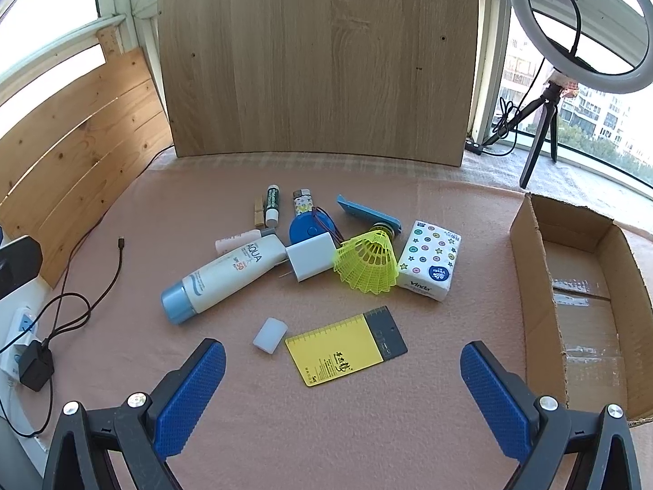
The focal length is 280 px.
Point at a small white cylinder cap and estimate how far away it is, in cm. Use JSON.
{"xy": [269, 333], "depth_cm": 23.5}
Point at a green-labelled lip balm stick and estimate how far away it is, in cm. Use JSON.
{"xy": [272, 204], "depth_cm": 33.6}
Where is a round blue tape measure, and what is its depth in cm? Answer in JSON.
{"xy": [311, 227], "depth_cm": 29.5}
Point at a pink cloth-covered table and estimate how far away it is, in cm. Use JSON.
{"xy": [340, 435], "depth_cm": 18.7}
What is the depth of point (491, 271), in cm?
27.6
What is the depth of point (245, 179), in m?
0.41
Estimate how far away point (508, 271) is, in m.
0.28
